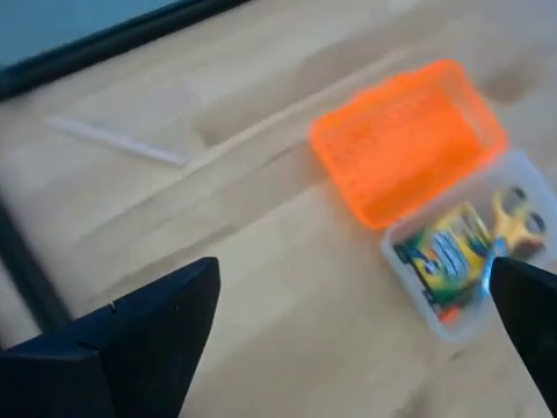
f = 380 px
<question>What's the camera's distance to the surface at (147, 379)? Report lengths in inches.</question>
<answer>2.9 inches or so.</answer>
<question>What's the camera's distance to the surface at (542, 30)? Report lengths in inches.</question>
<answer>20.4 inches or so.</answer>
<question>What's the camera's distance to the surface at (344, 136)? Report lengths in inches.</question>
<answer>16.9 inches or so.</answer>
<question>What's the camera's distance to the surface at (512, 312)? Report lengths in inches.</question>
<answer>3.4 inches or so.</answer>
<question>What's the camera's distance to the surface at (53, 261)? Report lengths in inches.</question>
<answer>14.6 inches or so.</answer>
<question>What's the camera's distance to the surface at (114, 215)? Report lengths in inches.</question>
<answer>15.2 inches or so.</answer>
